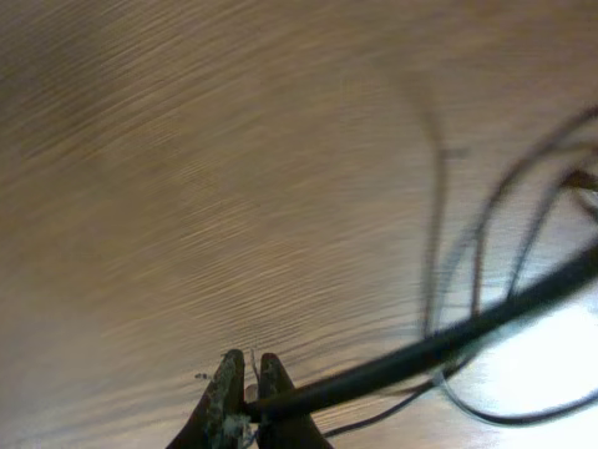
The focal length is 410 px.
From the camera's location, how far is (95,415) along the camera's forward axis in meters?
0.25

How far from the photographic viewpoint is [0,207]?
22.4 centimetres

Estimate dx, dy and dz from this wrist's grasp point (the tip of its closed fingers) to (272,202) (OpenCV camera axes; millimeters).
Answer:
(-5, -46, 125)

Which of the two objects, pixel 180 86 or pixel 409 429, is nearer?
pixel 180 86

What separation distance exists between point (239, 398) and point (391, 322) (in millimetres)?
174

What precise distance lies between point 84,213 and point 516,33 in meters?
0.24

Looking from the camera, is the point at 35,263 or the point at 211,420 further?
the point at 35,263

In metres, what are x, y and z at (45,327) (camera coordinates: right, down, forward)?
(-0.159, 0.065, 0.237)

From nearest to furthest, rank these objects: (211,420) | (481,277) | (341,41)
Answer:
(211,420)
(341,41)
(481,277)

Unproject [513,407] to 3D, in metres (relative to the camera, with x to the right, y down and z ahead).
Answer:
(0.119, 0.102, 0.238)

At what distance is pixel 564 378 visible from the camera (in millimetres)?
234

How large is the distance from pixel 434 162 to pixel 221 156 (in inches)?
4.36

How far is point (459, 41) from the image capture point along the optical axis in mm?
203

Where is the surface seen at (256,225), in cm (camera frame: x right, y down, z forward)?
(-2.4, 0.0, 22.2)

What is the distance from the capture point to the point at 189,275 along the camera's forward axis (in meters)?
0.23

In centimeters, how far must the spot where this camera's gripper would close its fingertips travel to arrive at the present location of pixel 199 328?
15.0

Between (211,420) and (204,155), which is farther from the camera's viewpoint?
(204,155)

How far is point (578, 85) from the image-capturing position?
206mm

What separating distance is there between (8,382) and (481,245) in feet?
0.99

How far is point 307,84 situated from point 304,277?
10.3 cm

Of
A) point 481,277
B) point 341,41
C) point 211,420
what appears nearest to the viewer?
point 211,420

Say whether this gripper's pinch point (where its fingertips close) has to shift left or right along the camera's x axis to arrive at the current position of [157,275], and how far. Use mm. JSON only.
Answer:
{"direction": "left", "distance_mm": 72}

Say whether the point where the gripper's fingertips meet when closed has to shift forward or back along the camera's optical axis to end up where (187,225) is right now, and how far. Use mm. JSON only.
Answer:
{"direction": "forward", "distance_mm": 129}

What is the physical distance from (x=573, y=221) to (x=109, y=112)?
250 mm

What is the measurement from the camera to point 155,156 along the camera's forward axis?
8.52 inches

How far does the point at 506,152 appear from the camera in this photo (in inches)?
8.37

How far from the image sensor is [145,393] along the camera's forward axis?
0.798ft
